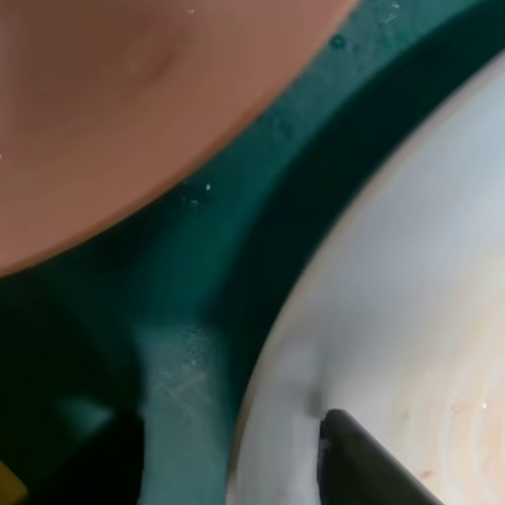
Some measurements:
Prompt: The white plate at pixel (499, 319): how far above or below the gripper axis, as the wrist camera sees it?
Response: 1.6 cm up.

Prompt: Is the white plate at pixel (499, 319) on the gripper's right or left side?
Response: Right.

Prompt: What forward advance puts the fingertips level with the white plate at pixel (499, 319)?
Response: 1.5 cm.

